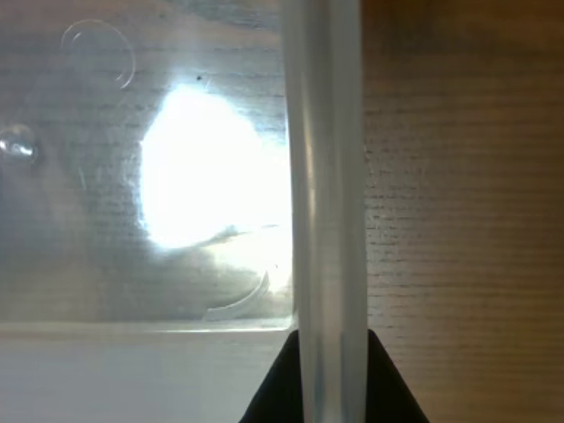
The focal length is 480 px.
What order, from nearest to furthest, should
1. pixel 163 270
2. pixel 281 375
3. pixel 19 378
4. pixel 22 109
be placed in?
pixel 281 375
pixel 22 109
pixel 163 270
pixel 19 378

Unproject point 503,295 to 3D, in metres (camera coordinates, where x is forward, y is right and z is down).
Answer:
(0.175, 0.084, 0.032)

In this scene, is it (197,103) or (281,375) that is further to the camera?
(197,103)

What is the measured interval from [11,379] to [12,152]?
11.6cm

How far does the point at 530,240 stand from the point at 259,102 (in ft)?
0.345

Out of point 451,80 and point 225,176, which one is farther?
point 225,176

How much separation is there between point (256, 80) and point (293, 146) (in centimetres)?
2.5

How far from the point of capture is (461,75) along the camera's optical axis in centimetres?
13.2

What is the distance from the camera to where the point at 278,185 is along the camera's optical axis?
15.6 cm

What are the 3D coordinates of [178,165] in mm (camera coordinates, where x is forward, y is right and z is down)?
(156, -33, -15)

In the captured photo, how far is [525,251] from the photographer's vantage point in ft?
0.535

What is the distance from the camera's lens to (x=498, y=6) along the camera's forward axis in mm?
121

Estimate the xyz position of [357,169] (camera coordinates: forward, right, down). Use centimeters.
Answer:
(15.4, 2.5, -1.4)

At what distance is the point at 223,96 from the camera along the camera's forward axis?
0.465 feet

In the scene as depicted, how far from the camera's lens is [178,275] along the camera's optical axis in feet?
0.594

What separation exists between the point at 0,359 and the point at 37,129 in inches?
4.51

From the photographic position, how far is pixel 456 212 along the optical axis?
157 mm

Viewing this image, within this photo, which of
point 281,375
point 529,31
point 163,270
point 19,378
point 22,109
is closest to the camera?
point 281,375

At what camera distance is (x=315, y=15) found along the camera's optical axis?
0.424 ft

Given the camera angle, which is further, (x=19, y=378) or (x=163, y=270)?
(x=19, y=378)

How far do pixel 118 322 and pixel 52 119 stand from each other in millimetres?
86

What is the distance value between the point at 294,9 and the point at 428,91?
0.147 ft

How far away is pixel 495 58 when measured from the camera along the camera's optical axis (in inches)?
5.05
